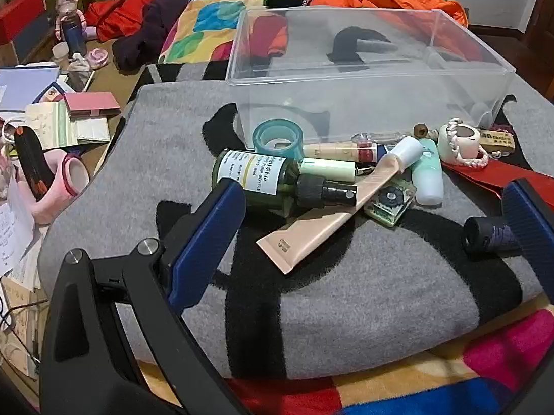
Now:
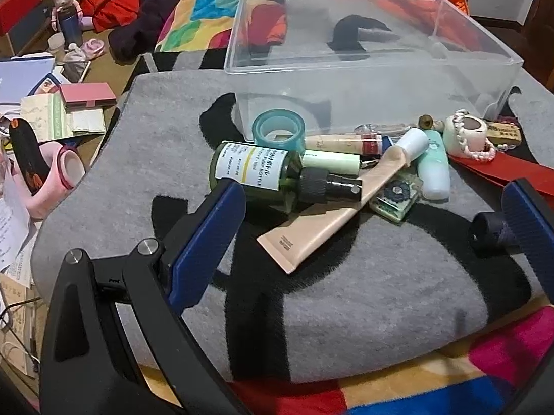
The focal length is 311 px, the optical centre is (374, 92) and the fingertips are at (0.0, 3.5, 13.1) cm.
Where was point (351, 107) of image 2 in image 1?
[349, 116]
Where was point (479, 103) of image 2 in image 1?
[474, 112]
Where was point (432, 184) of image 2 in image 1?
[426, 190]
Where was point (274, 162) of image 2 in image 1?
[273, 169]
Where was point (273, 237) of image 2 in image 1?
[272, 240]
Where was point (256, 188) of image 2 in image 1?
[255, 193]
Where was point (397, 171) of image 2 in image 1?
[391, 178]
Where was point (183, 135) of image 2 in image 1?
[187, 143]
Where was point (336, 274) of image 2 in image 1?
[331, 275]
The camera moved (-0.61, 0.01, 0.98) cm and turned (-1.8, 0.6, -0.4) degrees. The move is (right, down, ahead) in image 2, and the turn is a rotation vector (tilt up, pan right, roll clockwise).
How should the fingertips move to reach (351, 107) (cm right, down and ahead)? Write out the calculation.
In image 1: (349, 116)
Lens distortion: small
Without the rotation = (349, 116) rotated by (1.8, -0.6, 0.4) degrees = (346, 106)
Parallax in x = 346 - 351 = -5 px, too small to triangulate
Depth by eye ~ 25.1 cm
Right of the camera = (x - centre x) * depth / focal length = (351 - 374) * 25.1 / 311 = -1.9 cm
Down from the camera = (y - centre y) * depth / focal length = (107 - 92) * 25.1 / 311 = 1.2 cm
Offset = (right, down, depth) - fingertips = (-1.9, 1.2, 25.1) - (0.0, 3.5, 13.1) = (-1.9, -2.3, 12.0) cm
Between the fingers? no
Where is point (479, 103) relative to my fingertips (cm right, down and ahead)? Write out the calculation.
In image 1: (474, 112)
Lens distortion: small
Without the rotation = (474, 112) rotated by (1.8, -0.6, 0.4) degrees = (470, 103)
Parallax in x = 470 - 479 = -9 px, too small to triangulate
Depth by eye ~ 30.0 cm
Right of the camera ~ 10.5 cm
Down from the camera ~ 1.1 cm
Offset = (right, down, depth) - fingertips = (10.5, 1.1, 30.0) - (0.0, 3.5, 13.1) = (10.5, -2.4, 16.9) cm
Between the fingers? no
